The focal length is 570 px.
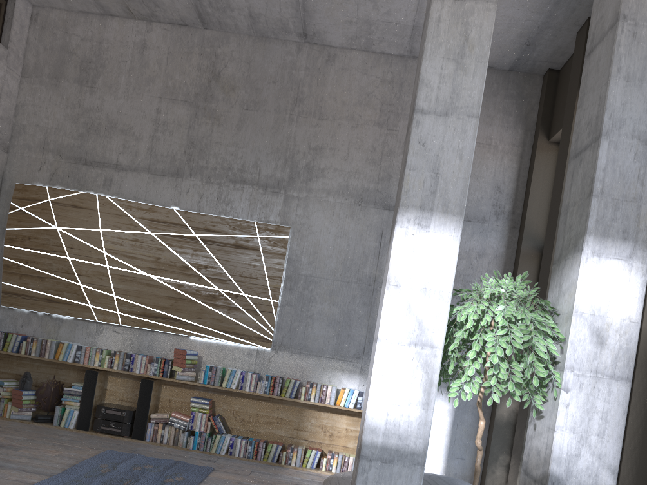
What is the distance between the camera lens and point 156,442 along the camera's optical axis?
6398mm

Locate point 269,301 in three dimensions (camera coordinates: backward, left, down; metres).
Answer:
(-6.88, 0.67, 0.71)

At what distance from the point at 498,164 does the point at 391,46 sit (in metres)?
1.90

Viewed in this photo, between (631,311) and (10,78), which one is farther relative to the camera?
(10,78)

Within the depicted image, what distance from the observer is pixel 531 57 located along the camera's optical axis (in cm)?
689

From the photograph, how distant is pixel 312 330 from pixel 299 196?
1655mm

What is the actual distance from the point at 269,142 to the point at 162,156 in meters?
1.34

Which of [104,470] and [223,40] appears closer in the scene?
[104,470]

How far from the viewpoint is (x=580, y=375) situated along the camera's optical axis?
3340 millimetres

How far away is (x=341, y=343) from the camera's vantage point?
6782 mm

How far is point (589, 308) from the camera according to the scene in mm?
3408

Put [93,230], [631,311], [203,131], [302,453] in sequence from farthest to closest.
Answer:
[203,131] → [93,230] → [302,453] → [631,311]

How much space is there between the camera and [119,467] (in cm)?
515

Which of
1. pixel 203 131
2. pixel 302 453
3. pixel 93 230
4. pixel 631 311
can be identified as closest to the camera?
pixel 631 311

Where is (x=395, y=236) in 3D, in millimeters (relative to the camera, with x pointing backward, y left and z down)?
(-3533, -443, -36)

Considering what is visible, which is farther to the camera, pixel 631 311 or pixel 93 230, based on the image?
pixel 93 230

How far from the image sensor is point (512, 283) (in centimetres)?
351

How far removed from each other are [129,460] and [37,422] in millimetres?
1779

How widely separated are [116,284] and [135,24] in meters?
3.28

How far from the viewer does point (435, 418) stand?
6584 millimetres

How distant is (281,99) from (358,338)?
310 centimetres

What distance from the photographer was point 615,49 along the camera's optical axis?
3.67 meters

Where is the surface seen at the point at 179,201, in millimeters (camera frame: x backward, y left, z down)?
(-7155, 1785, -491)
